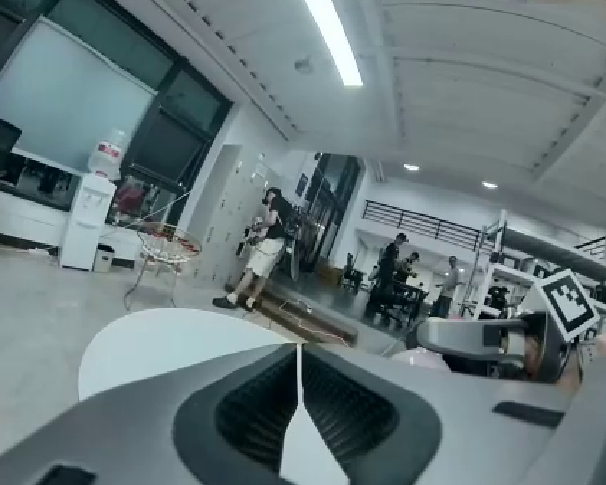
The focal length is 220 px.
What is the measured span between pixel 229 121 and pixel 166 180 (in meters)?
1.195

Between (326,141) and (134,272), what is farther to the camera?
(326,141)

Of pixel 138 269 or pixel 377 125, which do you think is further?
pixel 377 125

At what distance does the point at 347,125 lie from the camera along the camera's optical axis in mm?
3035

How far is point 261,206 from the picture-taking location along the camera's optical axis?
305.1 centimetres

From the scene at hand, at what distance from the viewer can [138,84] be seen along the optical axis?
5.764 feet

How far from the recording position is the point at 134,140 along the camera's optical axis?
6.367 feet

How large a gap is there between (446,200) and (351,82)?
12.655 ft

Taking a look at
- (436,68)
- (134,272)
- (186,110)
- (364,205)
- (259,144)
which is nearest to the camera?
(436,68)

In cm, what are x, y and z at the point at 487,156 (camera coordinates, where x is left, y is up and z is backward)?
(-241.4, 112.0, -225.6)

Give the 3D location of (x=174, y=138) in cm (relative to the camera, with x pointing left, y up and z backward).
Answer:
(162.8, 132.5, -237.4)

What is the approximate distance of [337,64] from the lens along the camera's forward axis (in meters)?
1.552

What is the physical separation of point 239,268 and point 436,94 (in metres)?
3.238

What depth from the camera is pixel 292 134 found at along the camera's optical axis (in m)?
3.675

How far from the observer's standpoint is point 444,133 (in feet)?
7.557

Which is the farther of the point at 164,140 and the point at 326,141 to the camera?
the point at 326,141

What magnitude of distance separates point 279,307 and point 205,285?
0.991 m

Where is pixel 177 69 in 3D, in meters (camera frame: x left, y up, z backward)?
(1.519, 2.118, -2.008)

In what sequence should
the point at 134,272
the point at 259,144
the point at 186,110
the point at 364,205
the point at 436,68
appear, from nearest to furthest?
1. the point at 436,68
2. the point at 134,272
3. the point at 186,110
4. the point at 259,144
5. the point at 364,205

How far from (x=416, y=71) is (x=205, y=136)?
2.657 m

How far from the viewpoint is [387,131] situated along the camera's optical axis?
277.5cm

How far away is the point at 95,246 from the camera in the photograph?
1.485 m

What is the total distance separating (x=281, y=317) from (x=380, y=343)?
4.320 ft
